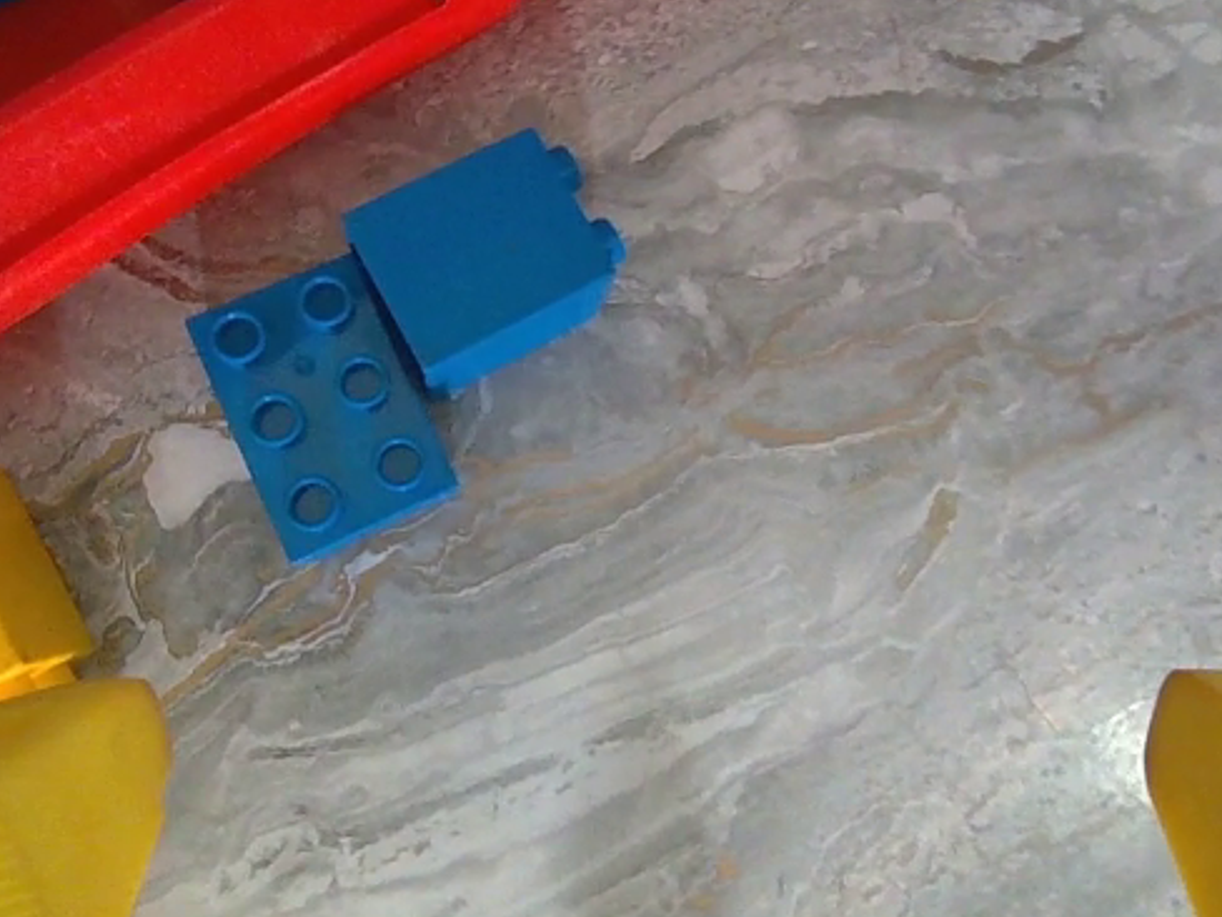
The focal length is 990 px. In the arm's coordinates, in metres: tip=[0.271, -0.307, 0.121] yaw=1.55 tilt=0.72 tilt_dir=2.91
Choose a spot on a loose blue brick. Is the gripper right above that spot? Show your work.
Loose blue brick: pixel (326, 407)
Where the gripper would land: (557, 675)
Error right in the image: about -0.044 m
Error up in the image: about 0.047 m
Image right, in the arm's axes = (cos(yaw), sin(yaw)) = (cos(1.55), sin(1.55)) = (0.021, 1.000)
Image up, in the arm's axes = (-sin(yaw), cos(yaw)) = (-1.000, 0.021)
Move = error right * image right + error up * image up = -0.044 * (0.021, 1.000) + 0.047 * (-1.000, 0.021) = (-0.048, -0.043) m
New position = tip + move = (0.271, -0.307) + (-0.048, -0.043) = (0.223, -0.350) m
Distance to move = sqrt((-0.048)^2 + (-0.043)^2) = 0.064 m
Lined up (within 0.02 m)? 0.064 >= 0.02, so no
